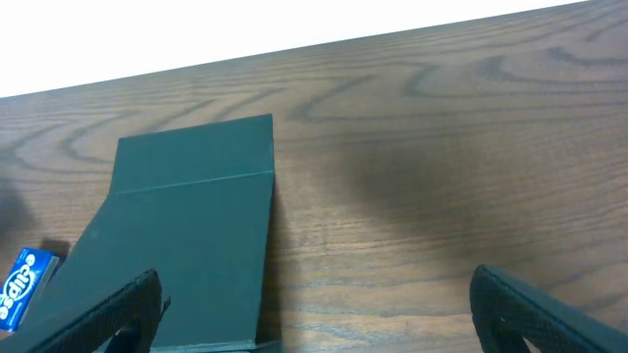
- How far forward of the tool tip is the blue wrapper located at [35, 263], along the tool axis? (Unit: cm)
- 18.6 cm
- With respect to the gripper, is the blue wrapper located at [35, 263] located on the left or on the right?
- Left
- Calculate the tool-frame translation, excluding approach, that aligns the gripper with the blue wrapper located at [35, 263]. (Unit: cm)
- Left: 28.7 cm, down: 14.8 cm
